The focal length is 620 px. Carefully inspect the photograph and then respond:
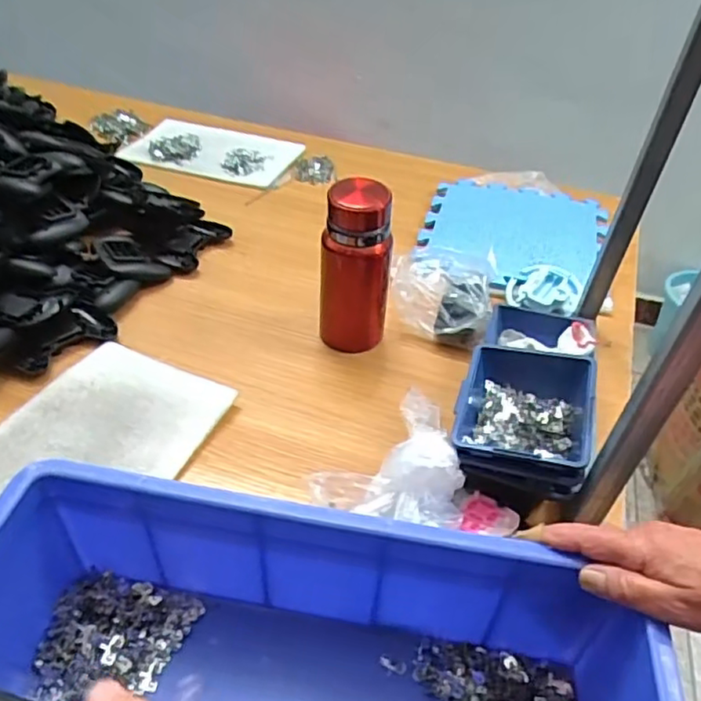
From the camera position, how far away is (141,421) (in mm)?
701

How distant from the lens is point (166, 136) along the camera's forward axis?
1209mm

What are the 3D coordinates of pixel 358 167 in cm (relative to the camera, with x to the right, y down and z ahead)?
(1.6, -36.7, 124.3)

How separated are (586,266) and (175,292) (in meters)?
0.63

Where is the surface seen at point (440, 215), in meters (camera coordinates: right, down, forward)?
(0.153, -0.230, 1.056)

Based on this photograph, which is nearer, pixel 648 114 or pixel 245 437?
pixel 245 437

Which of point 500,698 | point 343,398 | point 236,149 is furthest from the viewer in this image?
point 236,149

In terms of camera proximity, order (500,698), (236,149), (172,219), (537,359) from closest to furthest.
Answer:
(500,698) → (537,359) → (172,219) → (236,149)

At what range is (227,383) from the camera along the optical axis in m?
0.75

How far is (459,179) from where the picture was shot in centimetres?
113.7

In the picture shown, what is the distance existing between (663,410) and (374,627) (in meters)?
0.30

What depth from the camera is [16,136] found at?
3.101 ft

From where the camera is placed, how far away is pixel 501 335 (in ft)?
2.70

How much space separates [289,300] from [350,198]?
0.764 feet

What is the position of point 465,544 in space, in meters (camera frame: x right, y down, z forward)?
(0.081, 0.136, 0.436)

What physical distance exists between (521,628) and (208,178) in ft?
3.02

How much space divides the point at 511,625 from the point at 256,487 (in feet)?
0.94

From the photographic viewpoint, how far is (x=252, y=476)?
66.4cm

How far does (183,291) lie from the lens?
2.901 ft

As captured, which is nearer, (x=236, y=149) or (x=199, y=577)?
(x=199, y=577)

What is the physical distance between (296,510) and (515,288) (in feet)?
1.92

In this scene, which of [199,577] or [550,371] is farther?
[550,371]

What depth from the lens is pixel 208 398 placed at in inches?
28.29
